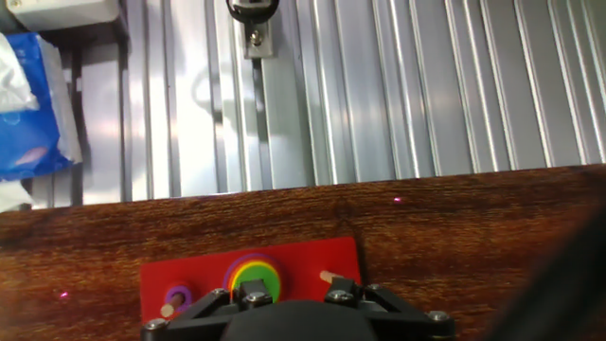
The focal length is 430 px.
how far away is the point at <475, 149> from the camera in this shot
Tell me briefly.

0.410 m or so.

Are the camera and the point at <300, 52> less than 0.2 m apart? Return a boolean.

false

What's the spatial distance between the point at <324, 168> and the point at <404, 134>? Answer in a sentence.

I get 0.085 m.

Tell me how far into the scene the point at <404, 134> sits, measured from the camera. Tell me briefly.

Maybe 0.403 m.

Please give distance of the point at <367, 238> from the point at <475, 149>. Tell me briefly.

Around 0.138 m, point to point.

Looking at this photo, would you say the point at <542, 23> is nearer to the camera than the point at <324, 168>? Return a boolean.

false

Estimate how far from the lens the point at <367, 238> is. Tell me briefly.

Estimated at 0.377 m.

